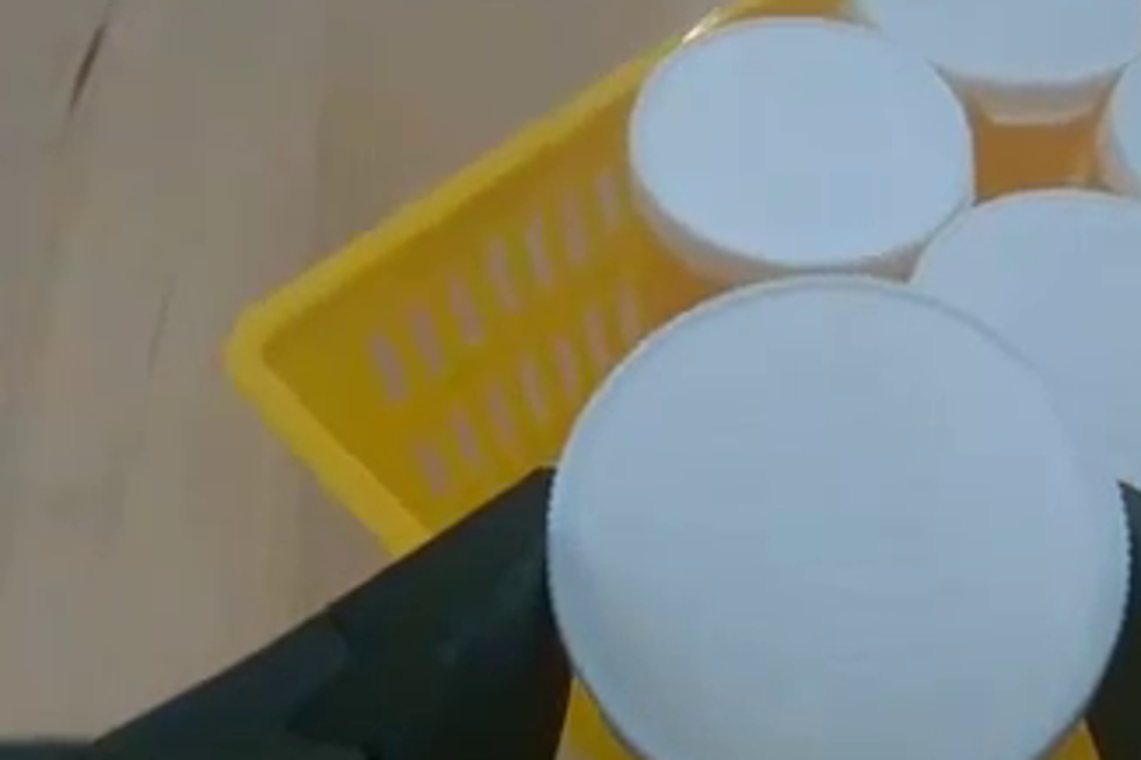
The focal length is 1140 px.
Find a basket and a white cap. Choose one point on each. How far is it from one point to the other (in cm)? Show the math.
Basket: pixel (418, 362), depth ≈ 16.1 cm
White cap: pixel (838, 534), depth ≈ 9.3 cm
Offset in the image plane ≈ 5.3 cm
Depth offset = 16.1 − 9.3 = 6.8 cm
Straight-line distance = √(offset in the image plane² + depth offset²) = √(5.3² + 6.8²) = 8.6 cm
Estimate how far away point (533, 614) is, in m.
0.088
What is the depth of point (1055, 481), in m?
0.094
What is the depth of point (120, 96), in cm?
24.5
